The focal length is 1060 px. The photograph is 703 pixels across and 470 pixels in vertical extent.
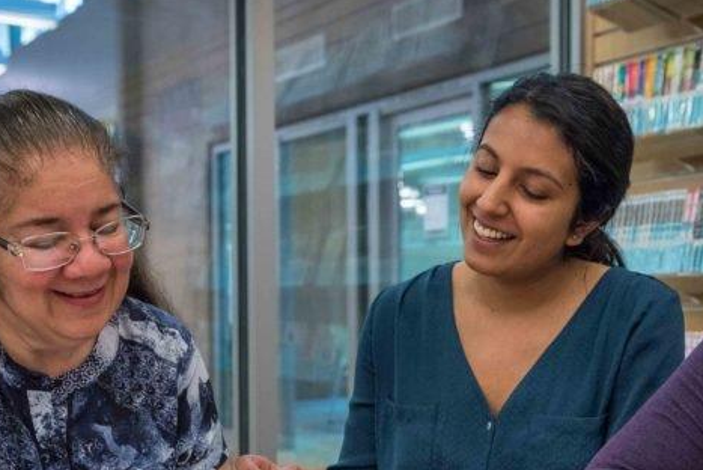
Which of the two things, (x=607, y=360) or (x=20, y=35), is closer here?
(x=607, y=360)

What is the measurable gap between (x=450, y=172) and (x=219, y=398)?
53.1 inches

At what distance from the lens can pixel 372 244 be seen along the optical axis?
169 inches

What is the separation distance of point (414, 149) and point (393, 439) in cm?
270

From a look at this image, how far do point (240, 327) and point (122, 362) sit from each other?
2017 millimetres

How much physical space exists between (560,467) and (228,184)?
2250mm

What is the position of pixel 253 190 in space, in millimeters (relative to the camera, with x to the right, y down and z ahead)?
(-315, -141, 3589)

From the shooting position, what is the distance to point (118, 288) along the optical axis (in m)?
1.49

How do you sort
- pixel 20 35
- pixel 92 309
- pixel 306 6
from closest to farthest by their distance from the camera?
1. pixel 92 309
2. pixel 20 35
3. pixel 306 6

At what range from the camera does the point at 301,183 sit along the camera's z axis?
13.4 feet

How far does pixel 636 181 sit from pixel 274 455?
5.40 feet

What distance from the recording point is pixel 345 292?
13.7ft

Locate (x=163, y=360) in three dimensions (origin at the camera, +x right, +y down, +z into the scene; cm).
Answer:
(-27, 19, 160)

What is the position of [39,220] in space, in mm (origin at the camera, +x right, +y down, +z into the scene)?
(-387, -14, 1402)

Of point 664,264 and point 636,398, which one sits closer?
point 636,398

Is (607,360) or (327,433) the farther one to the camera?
(327,433)

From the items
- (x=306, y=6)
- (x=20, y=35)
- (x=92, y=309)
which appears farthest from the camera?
(x=306, y=6)

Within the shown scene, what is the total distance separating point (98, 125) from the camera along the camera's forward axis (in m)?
1.54

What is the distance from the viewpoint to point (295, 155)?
401cm

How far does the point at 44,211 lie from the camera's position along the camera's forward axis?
1.40 m

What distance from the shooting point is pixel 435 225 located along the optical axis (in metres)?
4.28

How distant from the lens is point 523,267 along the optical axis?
5.82ft

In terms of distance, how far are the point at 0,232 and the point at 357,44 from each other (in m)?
3.03
